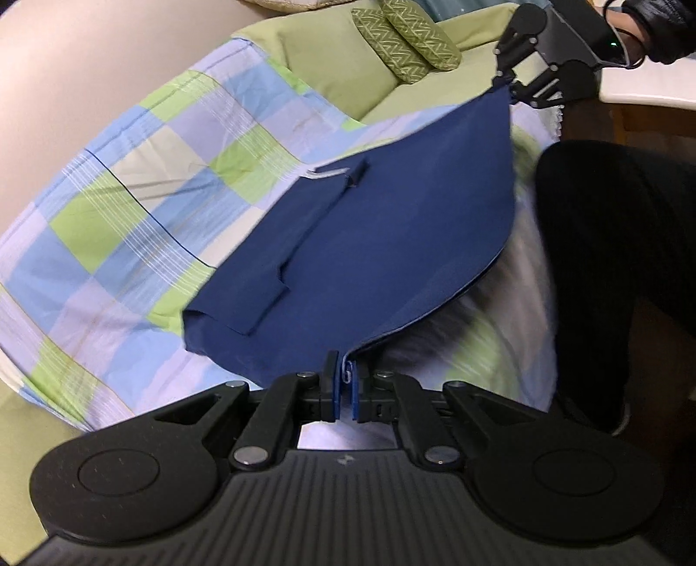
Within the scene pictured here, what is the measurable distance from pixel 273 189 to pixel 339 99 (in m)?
0.40

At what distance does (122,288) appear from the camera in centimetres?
51.3

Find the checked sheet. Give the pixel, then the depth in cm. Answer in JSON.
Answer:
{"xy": [130, 209], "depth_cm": 52.8}

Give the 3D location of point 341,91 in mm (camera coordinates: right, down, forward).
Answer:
(-22, -578, 860)

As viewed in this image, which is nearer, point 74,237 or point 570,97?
point 570,97

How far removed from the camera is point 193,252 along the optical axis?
23.76 inches

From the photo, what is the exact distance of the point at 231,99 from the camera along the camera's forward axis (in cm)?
64.9

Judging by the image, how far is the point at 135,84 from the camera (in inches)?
28.72

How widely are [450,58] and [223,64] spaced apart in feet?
2.44

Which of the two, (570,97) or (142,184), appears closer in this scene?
(570,97)

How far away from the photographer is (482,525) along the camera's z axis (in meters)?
0.04

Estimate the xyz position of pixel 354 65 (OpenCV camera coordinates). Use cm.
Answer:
(2.0, -71.0, 88.8)

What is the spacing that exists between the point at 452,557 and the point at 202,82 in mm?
858

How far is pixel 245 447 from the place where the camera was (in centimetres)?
6.1

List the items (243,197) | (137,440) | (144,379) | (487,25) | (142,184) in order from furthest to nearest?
(487,25) > (243,197) > (142,184) > (144,379) > (137,440)

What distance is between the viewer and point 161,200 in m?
0.57

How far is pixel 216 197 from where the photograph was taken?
64.1cm

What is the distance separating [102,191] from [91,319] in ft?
0.82
